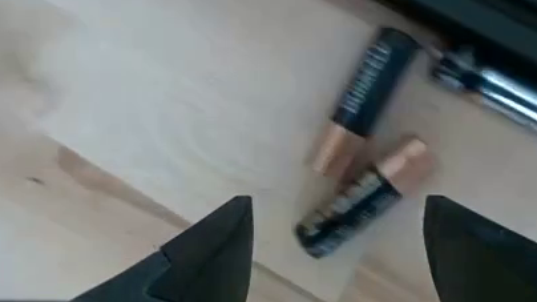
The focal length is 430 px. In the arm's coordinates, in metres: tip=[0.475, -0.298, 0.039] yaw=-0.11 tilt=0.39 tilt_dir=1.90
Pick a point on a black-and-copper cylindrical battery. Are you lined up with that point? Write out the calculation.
Black-and-copper cylindrical battery: at (395, 174)
Spot straight below the gripper: (343, 204)
Gap right in the picture ≈ 0.016 m
Gap up in the picture ≈ 0.010 m
Picture right, in the arm's axes = (cos(yaw), sin(yaw)) = (cos(-0.11), sin(-0.11)) = (0.994, -0.110)
Picture up, in the arm's axes = (-sin(yaw), cos(yaw)) = (0.110, 0.994)
Move = gap right × picture right + gap up × picture up = 0.016 × (0.994, -0.110) + 0.010 × (0.110, 0.994) = (0.017, 0.008) m
Target = tip + move = (0.475, -0.298) + (0.017, 0.008) = (0.492, -0.290) m
Distance to move = √(0.017² + 0.008²) = 0.019 m
Lined up (within 0.02 m)? 0.019 < 0.02, so yes
